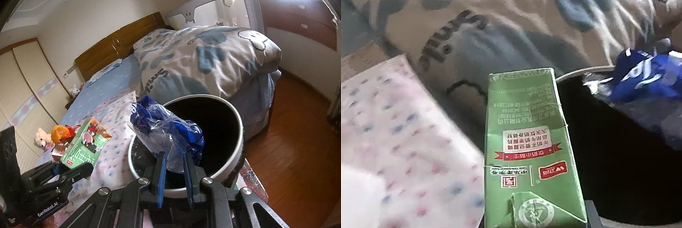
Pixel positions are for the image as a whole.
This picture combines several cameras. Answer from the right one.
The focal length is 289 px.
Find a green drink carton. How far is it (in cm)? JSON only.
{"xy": [531, 175], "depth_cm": 9.9}
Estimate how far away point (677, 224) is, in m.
0.172
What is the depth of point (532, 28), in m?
0.430
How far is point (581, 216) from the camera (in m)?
0.086
